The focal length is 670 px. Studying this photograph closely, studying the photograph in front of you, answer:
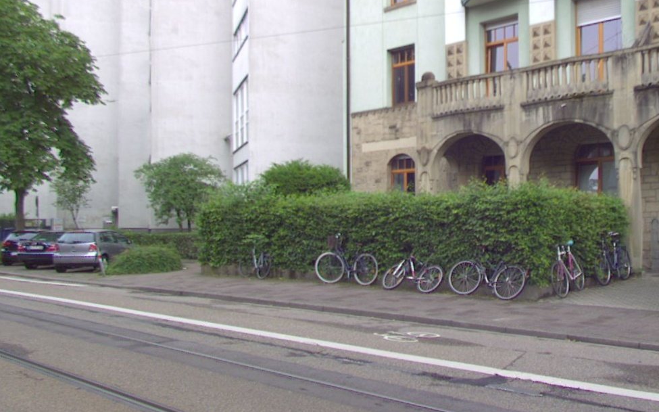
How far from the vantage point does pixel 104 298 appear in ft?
51.4

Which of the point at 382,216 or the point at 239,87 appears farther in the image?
the point at 239,87

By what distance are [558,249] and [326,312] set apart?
15.0 feet

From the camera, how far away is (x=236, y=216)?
19.4m

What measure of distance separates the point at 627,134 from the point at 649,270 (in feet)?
11.2

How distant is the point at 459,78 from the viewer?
20310 millimetres

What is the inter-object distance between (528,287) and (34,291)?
12.5 meters

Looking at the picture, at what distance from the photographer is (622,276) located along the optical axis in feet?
45.7

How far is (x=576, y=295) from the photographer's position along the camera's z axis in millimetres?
12110

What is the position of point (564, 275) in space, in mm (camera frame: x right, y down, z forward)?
(4534, 1293, 12571)

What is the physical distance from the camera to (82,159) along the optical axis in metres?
32.4

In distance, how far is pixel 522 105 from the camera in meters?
16.8

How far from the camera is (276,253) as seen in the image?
58.6 ft

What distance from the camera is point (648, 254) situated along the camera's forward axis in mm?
15590

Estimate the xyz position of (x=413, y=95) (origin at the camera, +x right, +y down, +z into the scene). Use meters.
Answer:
(2.81, -3.58, 22.18)

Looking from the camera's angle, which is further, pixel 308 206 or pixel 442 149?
pixel 442 149

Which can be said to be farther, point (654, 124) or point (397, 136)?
point (397, 136)

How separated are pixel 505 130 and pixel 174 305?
9162 millimetres

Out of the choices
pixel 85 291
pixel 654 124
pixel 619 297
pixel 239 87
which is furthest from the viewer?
pixel 239 87

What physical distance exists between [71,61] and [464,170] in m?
23.0

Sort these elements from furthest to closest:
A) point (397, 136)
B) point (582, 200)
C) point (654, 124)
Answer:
point (397, 136), point (654, 124), point (582, 200)

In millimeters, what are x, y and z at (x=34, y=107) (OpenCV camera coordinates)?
(-12539, -4094, 31140)

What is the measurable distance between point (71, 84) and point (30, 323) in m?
22.0
